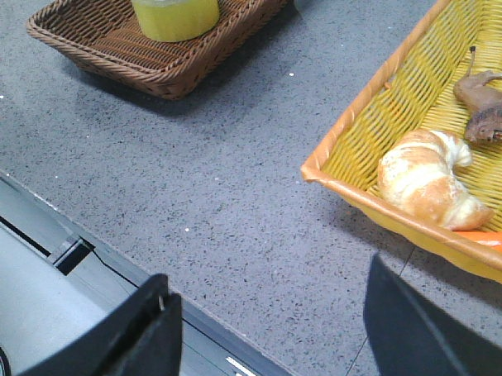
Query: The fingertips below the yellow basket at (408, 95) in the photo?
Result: Yes.
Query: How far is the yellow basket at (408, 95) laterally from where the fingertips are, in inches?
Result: Just about 5.5 in right.
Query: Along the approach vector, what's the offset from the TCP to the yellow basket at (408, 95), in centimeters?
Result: Close to 31.4 cm.
